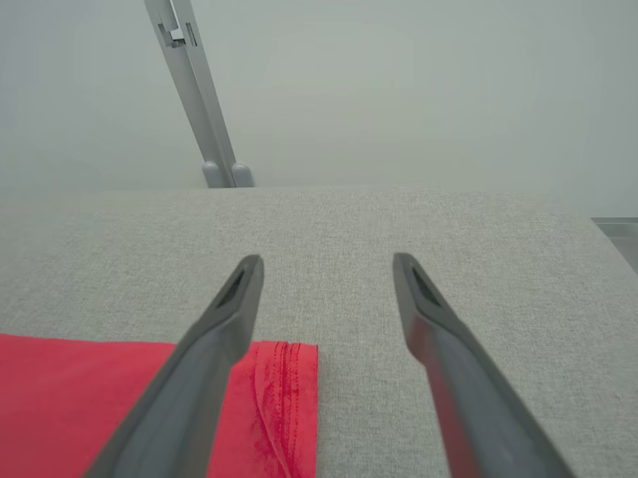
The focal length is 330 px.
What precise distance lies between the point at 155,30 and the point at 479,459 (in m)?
0.705

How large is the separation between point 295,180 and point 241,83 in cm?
22.6

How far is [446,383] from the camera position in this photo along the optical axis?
6.9 cm

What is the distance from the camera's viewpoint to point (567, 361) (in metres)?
0.232

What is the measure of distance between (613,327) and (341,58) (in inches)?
20.46

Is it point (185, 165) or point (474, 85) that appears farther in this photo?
point (185, 165)

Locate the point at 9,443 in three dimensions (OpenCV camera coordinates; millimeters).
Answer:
(-194, 128, 193)

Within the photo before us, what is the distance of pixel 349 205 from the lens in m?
0.383

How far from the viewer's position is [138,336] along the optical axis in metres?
0.258

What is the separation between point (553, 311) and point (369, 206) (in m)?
0.199

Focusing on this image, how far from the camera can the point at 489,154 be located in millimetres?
655

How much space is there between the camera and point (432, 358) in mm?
77

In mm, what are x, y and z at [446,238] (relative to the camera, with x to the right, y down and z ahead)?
(127, 0, 326)

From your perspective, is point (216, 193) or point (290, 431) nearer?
point (290, 431)

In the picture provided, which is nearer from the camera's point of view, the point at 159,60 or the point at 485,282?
the point at 485,282

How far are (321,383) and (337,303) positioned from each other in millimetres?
68

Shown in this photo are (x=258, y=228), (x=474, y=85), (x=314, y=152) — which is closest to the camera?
(x=258, y=228)

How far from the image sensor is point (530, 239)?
0.324 m

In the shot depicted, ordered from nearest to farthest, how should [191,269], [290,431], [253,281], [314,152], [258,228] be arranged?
[253,281], [290,431], [191,269], [258,228], [314,152]

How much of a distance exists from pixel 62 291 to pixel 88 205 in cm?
15.9

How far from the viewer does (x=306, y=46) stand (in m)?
0.543

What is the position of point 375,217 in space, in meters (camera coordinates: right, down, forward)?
(0.062, -0.023, 0.358)

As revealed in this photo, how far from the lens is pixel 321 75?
57.5 centimetres
